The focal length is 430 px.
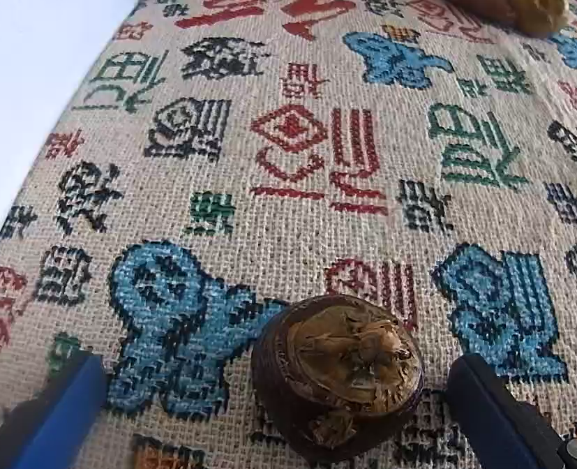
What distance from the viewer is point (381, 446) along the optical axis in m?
0.103

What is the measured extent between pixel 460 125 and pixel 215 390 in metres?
0.155

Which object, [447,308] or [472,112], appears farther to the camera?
[472,112]

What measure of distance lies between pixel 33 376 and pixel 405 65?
221mm

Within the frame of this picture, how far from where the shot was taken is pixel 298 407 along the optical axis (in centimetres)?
9.0

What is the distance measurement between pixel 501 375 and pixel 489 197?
0.238 ft

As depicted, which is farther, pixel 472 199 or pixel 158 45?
pixel 158 45

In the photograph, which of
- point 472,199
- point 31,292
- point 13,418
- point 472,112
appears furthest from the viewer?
point 472,112

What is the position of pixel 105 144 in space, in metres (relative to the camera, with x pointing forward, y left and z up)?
(0.171, 0.079, 0.039)

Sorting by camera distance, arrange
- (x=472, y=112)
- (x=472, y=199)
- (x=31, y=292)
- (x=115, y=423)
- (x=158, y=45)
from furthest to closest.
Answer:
1. (x=158, y=45)
2. (x=472, y=112)
3. (x=472, y=199)
4. (x=31, y=292)
5. (x=115, y=423)

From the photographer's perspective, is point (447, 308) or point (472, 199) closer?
point (447, 308)

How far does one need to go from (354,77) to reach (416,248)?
105mm

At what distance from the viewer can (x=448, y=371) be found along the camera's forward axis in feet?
0.379

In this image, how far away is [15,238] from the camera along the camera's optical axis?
139mm

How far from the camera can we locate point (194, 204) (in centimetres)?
15.0

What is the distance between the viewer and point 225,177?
0.159 m

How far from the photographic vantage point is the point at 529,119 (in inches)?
7.58

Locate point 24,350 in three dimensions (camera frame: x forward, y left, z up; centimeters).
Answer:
(11.4, 8.3, -3.7)

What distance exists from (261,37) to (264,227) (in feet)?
0.451

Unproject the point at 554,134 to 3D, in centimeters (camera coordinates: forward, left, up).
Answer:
(18.6, -13.6, 5.1)

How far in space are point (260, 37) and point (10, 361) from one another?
0.205 m

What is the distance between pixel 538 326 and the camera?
0.124m

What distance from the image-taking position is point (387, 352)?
0.308 feet
